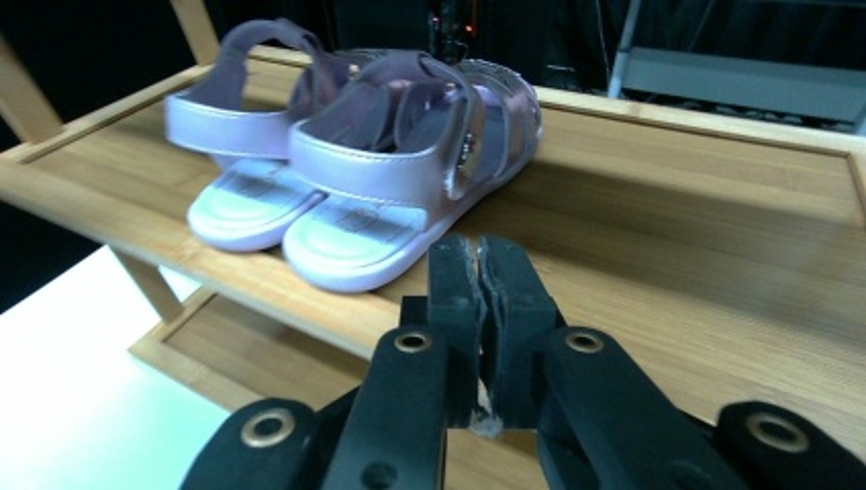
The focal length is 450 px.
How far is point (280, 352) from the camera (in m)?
0.373
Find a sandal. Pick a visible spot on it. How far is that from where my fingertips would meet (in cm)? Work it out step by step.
Where the fingertips would meet: at (467, 270), depth ~ 11.2 cm
Sandal: at (464, 123), depth ~ 16.2 cm
Ahead = object depth - fingertip depth = 16.2 - 11.2 = 5.0 cm
Right of the fingertips ~ 0.3 cm
Down from the fingertips ~ -5.1 cm
Total distance = sqrt(ahead**2 + right**2 + down**2) = sqrt(5.0**2 + 0.3**2 + (-5.1)**2) = 7.1 cm
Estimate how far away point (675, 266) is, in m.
0.180
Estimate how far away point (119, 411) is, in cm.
34.6
